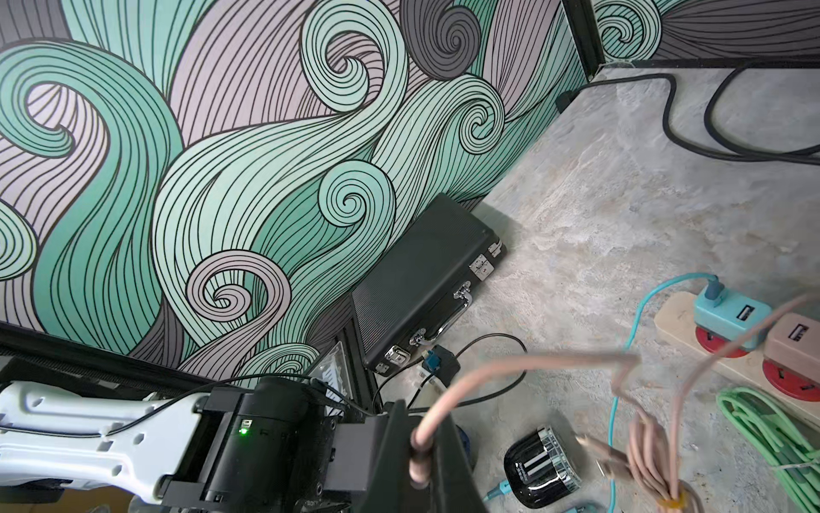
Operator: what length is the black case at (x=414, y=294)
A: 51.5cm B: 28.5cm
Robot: B
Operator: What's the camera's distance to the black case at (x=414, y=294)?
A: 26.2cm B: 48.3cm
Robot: B
